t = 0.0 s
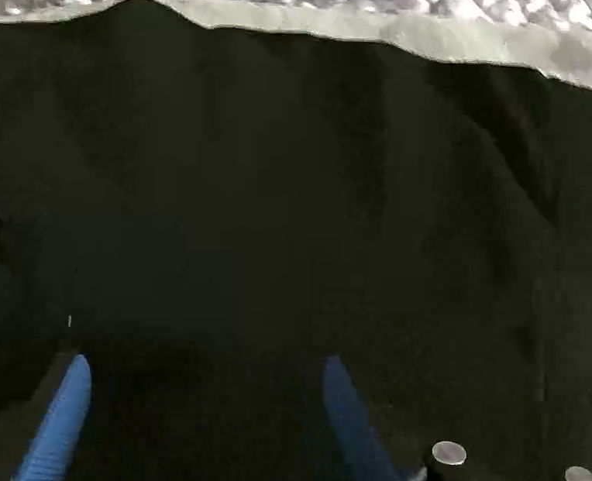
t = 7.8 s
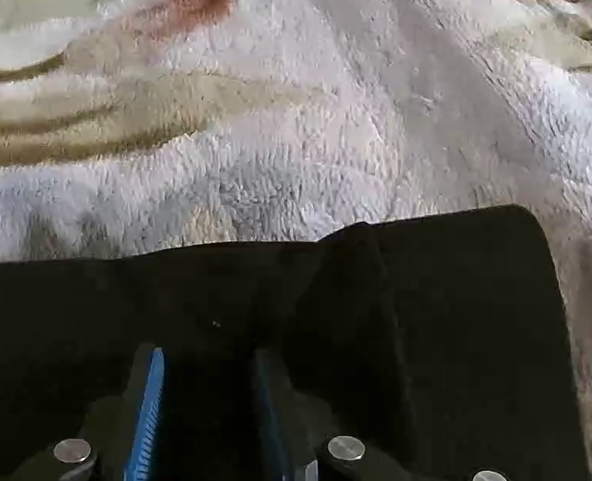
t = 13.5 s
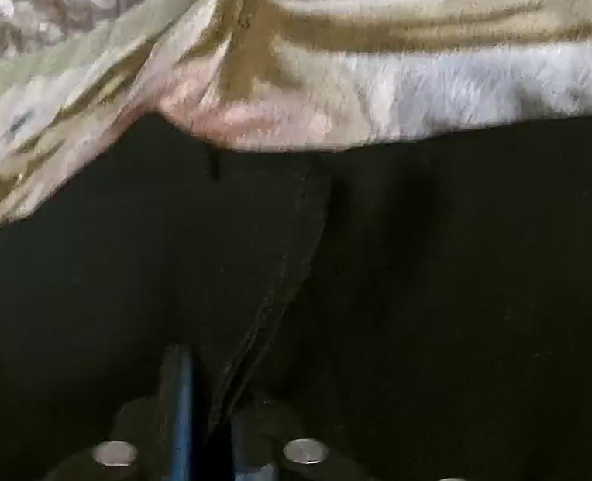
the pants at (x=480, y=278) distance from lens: 11.5 cm
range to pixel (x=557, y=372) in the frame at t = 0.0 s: 15.2 cm
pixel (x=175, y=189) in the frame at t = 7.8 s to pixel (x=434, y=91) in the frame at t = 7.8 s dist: 12.0 cm
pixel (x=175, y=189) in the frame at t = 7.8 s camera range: 17.1 cm
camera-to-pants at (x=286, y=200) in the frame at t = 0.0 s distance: 20.2 cm
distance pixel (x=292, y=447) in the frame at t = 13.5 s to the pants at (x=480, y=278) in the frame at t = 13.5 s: 6.3 cm
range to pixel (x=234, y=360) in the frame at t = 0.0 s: 15.6 cm
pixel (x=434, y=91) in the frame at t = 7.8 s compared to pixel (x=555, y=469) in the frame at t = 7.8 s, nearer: pixel (x=555, y=469) in the frame at t = 7.8 s
